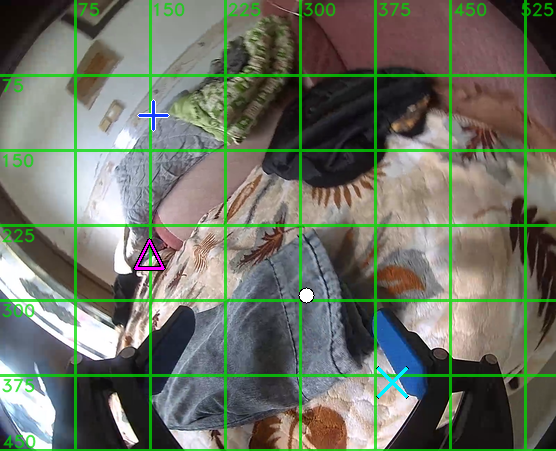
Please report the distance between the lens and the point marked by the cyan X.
approximately 120 millimeters

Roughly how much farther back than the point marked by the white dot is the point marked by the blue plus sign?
approximately 520 millimeters

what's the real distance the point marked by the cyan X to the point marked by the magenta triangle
approximately 1008 millimeters

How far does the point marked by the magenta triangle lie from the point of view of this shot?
approximately 848 millimeters

